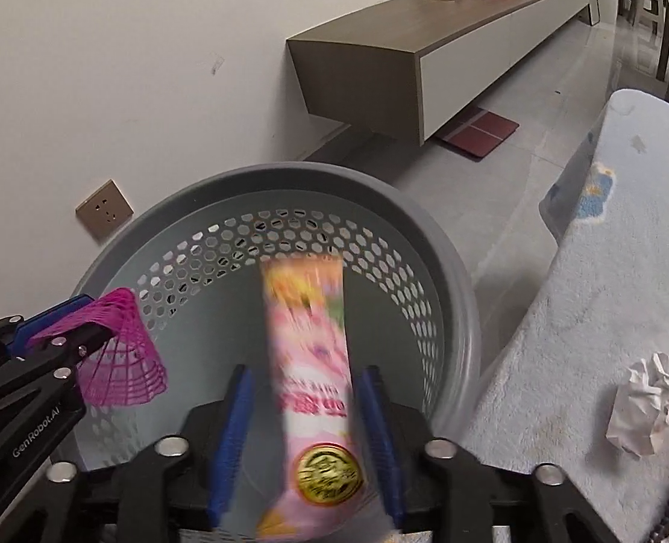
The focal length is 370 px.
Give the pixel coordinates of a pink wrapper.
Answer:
(313,395)

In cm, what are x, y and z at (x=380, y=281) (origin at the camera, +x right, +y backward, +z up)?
(3.4, -28.0, -0.7)

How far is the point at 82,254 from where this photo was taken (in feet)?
1.916

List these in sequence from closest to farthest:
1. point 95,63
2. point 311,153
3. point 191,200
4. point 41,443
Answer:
point 41,443 < point 191,200 < point 95,63 < point 311,153

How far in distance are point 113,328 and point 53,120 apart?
0.533 m

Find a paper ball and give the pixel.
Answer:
(648,404)

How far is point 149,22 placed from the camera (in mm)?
475

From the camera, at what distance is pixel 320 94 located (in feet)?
2.539

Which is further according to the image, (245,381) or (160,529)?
(245,381)

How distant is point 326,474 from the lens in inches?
3.85

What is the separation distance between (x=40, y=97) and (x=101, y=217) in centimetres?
25.6

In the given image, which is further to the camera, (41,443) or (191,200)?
(191,200)

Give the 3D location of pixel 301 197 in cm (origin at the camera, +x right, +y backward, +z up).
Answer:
(-2.4, -26.8, 5.5)

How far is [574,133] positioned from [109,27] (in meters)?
1.278

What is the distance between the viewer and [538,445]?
5.43 inches

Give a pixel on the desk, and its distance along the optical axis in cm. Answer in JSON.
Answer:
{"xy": [624, 274], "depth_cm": 18.1}

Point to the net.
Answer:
[126,359]

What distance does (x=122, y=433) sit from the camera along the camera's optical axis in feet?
0.719

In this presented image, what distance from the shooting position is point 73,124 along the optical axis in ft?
1.539

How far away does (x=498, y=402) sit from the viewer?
155 millimetres

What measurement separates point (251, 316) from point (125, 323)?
193 millimetres
